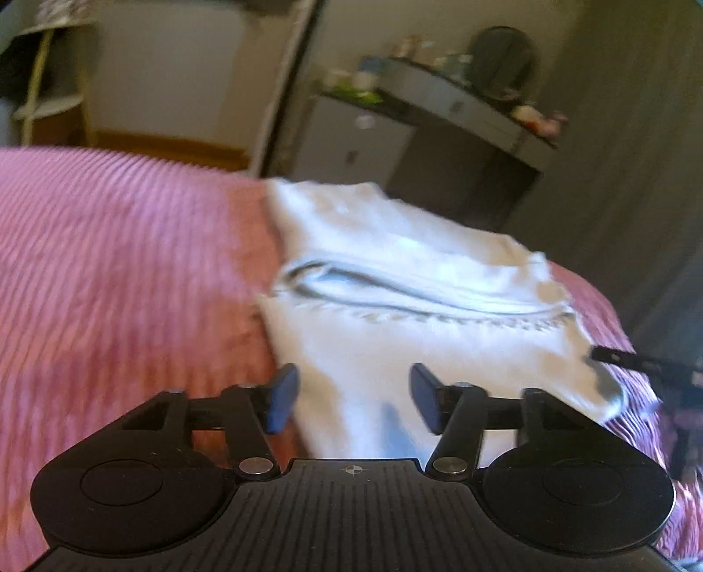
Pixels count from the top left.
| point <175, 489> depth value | 4.9 centimetres |
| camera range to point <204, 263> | 24.3 centimetres |
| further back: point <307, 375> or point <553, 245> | Point <553, 245> |
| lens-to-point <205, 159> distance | 148.4 centimetres |
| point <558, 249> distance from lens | 131.2 centimetres |
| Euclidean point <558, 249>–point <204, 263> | 152.5 centimetres |
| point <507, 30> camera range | 114.2 centimetres |
